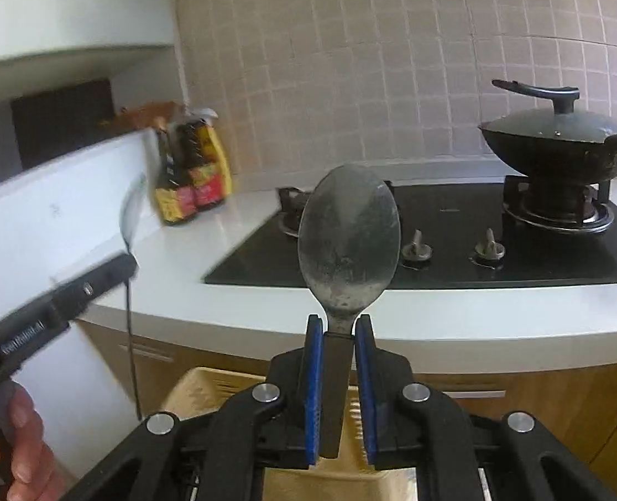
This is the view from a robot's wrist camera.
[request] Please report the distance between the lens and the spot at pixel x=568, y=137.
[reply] 343 mm
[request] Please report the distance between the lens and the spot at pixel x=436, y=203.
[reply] 622 mm
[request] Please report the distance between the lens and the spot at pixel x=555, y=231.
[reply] 426 mm
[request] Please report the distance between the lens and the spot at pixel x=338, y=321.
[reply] 112 mm
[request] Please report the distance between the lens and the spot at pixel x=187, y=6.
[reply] 787 mm
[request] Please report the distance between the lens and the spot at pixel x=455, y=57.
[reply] 656 mm
